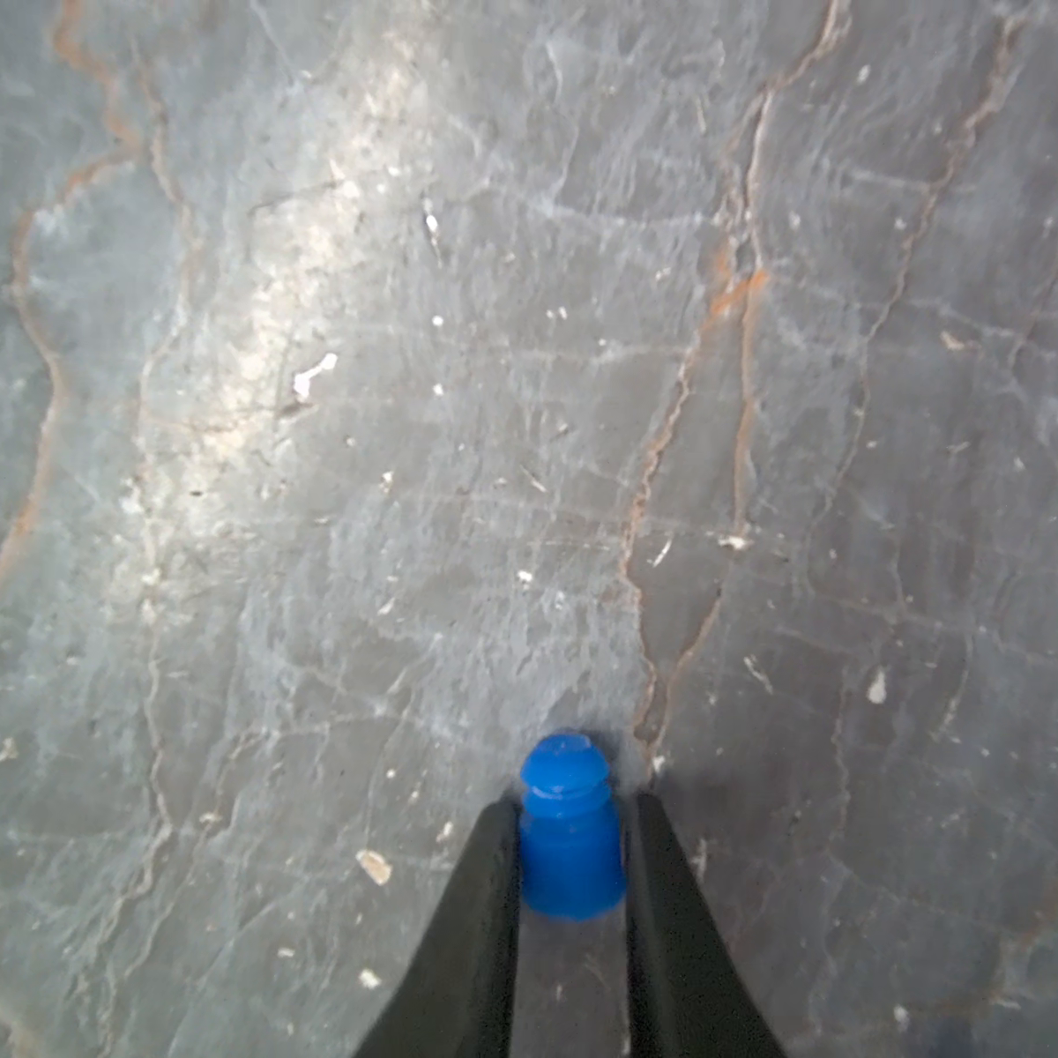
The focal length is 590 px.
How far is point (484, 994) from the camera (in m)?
0.070
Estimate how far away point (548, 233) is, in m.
0.091
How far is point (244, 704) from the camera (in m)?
0.095
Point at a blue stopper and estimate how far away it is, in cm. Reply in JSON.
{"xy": [569, 827], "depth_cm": 9.1}
